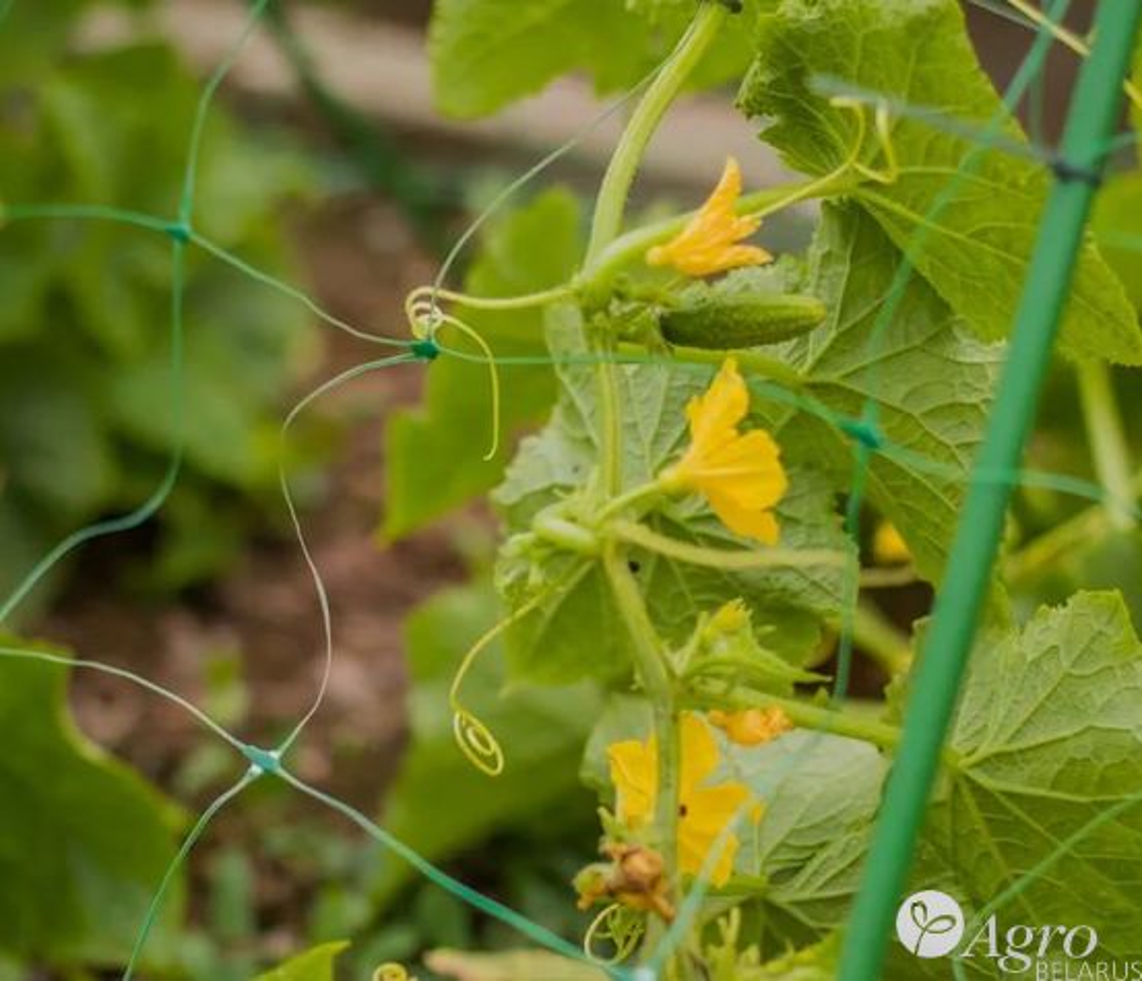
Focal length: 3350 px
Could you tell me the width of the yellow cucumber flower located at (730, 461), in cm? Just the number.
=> 4.6
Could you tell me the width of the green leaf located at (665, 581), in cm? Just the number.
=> 11.3
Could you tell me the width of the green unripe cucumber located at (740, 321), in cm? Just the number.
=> 1.5
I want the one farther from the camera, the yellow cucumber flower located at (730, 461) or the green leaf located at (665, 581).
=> green leaf
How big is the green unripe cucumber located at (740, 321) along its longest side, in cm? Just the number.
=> 5.0
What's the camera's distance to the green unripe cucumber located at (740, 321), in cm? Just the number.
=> 100.0
